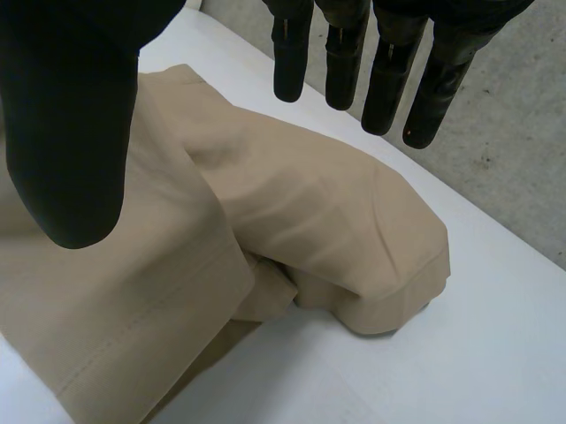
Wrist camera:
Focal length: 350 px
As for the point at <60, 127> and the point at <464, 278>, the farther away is the point at <464, 278>.
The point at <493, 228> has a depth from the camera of 0.588 m.
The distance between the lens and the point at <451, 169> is 0.652 m.
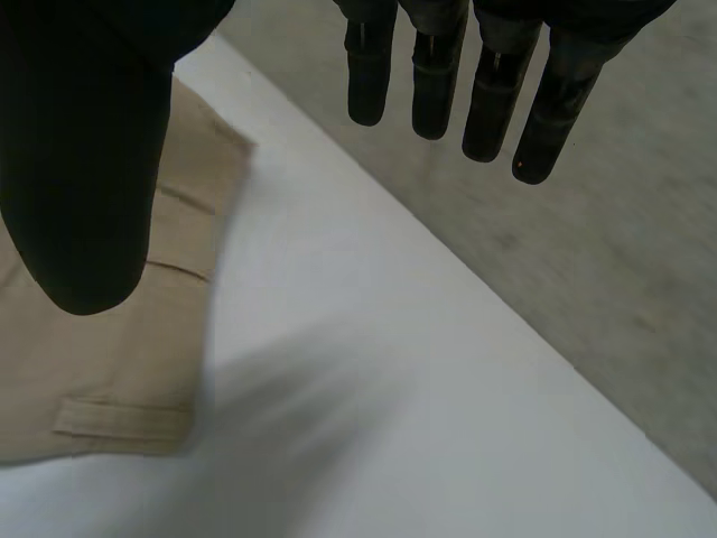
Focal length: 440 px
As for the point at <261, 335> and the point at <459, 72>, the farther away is the point at <459, 72>.
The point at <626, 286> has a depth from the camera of 0.582 m.
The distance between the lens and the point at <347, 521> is 0.245 m.
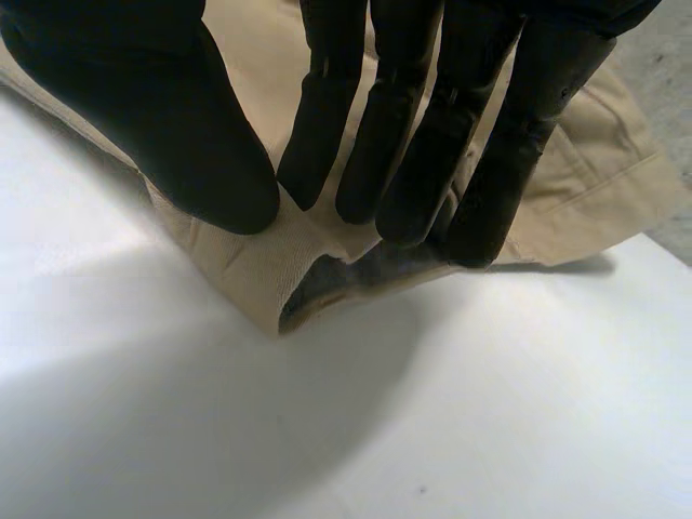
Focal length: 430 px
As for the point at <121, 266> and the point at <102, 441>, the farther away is the point at <121, 266>.
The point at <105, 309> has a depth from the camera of 0.113 m.
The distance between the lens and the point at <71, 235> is 0.125 m.
